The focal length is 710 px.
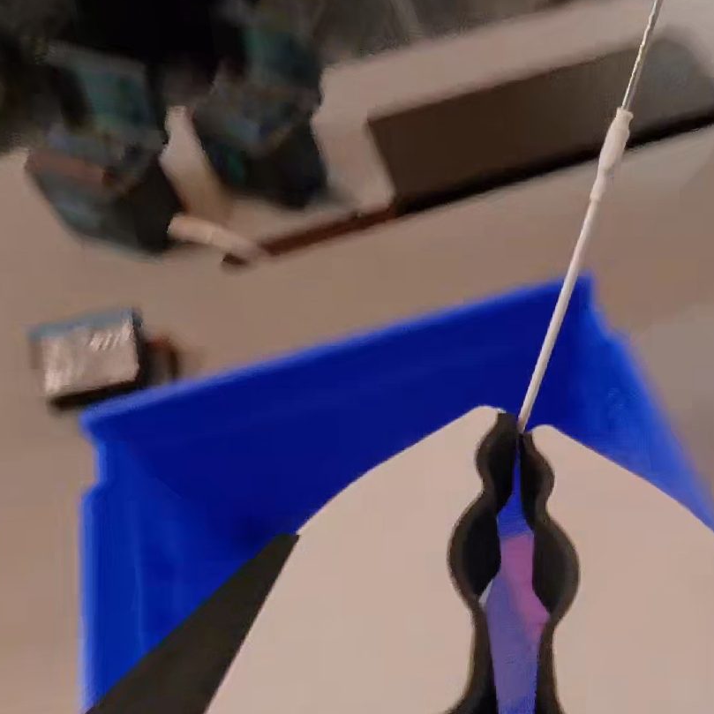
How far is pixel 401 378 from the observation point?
0.32 meters

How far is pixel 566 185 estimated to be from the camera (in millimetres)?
481

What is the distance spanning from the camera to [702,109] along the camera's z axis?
19.49 inches

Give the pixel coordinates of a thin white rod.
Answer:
[585, 241]

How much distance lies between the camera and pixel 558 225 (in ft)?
1.51
